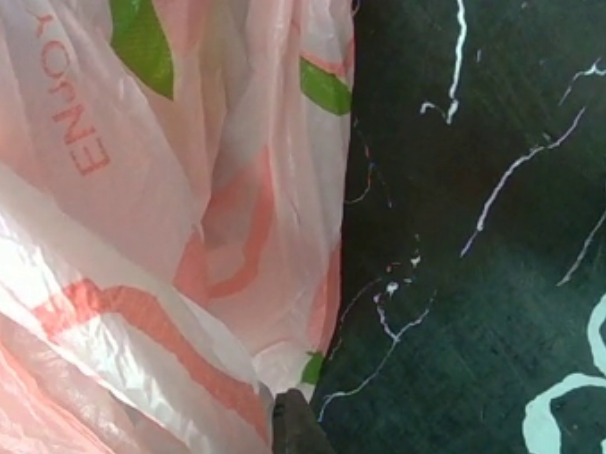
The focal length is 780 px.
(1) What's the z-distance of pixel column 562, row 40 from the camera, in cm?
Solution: 20.2 cm.
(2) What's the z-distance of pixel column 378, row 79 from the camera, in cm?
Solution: 23.5 cm.
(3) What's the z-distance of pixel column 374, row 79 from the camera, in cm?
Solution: 23.6 cm.
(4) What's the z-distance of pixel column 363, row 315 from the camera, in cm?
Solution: 25.8 cm.
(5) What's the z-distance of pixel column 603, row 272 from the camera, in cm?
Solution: 20.8 cm.
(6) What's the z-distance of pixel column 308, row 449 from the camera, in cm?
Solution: 10.8 cm.
